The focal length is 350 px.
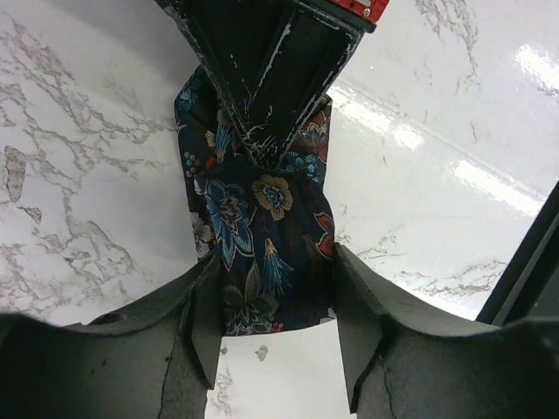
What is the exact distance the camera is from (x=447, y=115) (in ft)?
0.670

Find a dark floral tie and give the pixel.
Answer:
[261,227]

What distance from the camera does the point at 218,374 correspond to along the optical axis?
0.710 ft

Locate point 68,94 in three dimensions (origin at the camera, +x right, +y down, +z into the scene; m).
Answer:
(-0.101, -0.055, 0.164)

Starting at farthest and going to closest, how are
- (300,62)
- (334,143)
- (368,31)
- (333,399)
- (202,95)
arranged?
(333,399), (334,143), (202,95), (300,62), (368,31)

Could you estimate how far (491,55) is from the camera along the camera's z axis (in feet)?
0.658

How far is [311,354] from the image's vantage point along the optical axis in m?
0.226

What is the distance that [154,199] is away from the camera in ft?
0.601

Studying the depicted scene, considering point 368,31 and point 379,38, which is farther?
point 379,38

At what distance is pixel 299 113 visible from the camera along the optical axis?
0.149m

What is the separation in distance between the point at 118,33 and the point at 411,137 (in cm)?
16.4

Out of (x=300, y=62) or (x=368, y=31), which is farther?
(x=300, y=62)

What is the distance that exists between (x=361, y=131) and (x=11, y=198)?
0.185m

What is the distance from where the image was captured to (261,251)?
5.59 inches

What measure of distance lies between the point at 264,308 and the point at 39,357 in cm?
10.7

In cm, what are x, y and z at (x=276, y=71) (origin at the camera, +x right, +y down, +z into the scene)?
(-0.1, -5.4, 13.5)

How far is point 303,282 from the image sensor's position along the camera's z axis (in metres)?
0.144

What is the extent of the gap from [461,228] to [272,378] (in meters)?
0.159
